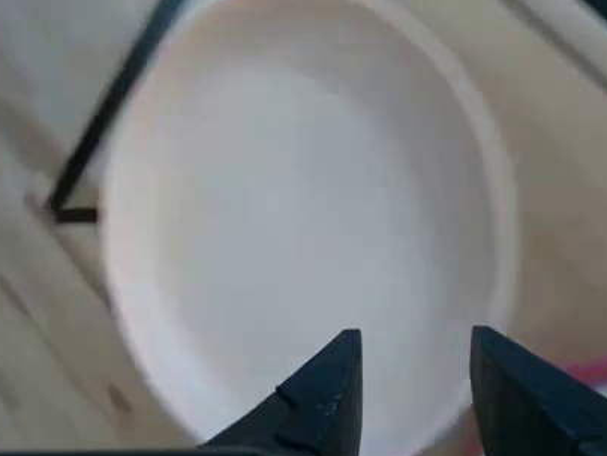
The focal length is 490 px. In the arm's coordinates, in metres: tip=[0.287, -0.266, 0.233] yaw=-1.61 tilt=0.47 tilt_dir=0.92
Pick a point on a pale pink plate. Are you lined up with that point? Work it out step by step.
Pale pink plate: at (303, 221)
Going straight down, the gripper lands at: (476, 301)
Offset right in the image ≈ -0.078 m
Offset up in the image ≈ 0.028 m
Image right, in the arm's axes = (cos(yaw), sin(yaw)) = (cos(-1.61), sin(-1.61)) = (-0.039, -0.999)
Image up, in the arm's axes = (-sin(yaw), cos(yaw)) = (0.999, -0.039)
Move = offset right · image right + offset up · image up = -0.078 · (-0.039, -0.999) + 0.028 · (0.999, -0.039) = (0.031, 0.077) m
Goal = tip + move = (0.287, -0.266) + (0.031, 0.077) = (0.318, -0.189) m
Distance to move = √(0.031² + 0.077²) = 0.083 m
Lined up (within 0.02 m)? 0.083 ≥ 0.02, so no
